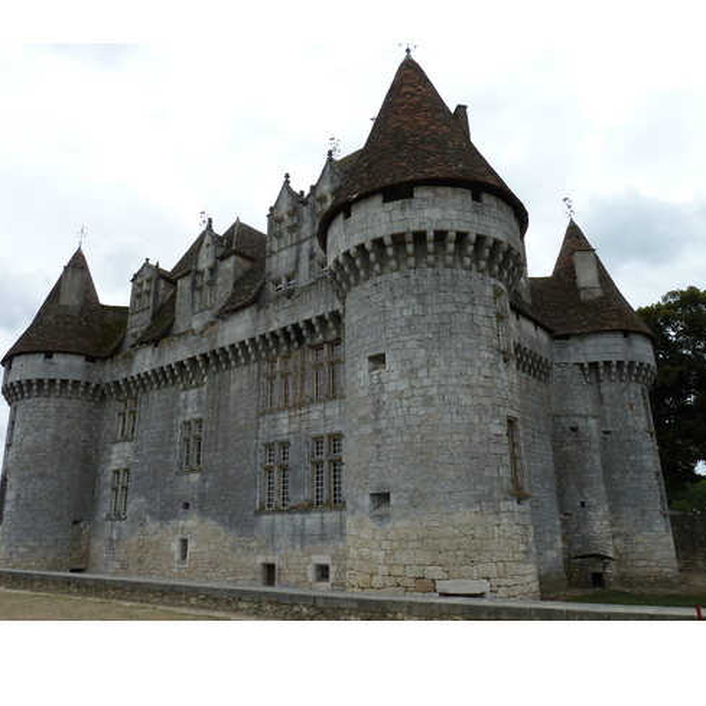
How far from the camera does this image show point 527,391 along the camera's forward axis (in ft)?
65.1

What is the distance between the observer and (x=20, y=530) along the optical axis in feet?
77.1

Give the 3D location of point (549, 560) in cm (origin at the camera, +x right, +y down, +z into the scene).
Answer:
(567, 601, 1865)

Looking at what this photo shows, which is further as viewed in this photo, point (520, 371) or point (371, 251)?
point (520, 371)

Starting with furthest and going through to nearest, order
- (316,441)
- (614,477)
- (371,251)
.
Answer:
1. (614,477)
2. (316,441)
3. (371,251)

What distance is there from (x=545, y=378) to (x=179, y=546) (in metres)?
13.4

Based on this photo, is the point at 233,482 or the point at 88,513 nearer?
the point at 233,482

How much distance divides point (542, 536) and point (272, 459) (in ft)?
26.9

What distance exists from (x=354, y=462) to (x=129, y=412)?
14054mm

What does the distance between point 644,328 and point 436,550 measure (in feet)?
45.3

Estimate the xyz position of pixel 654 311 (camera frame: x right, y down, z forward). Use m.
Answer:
(14.60, -2.04, 30.98)

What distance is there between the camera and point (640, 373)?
2181 centimetres

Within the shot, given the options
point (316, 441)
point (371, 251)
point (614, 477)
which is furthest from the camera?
point (614, 477)

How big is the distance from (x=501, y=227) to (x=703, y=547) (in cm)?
1801

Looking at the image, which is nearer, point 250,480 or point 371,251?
point 371,251

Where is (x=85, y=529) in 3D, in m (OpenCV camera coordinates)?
(-10.45, 6.88, 24.44)

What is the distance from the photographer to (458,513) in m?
12.4

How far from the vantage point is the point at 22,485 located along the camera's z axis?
24.0m

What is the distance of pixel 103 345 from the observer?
26537 mm

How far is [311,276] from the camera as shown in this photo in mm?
19256

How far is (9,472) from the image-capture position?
24485mm

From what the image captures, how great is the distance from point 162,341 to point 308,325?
7.69 meters

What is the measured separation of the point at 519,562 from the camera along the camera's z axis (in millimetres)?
12534
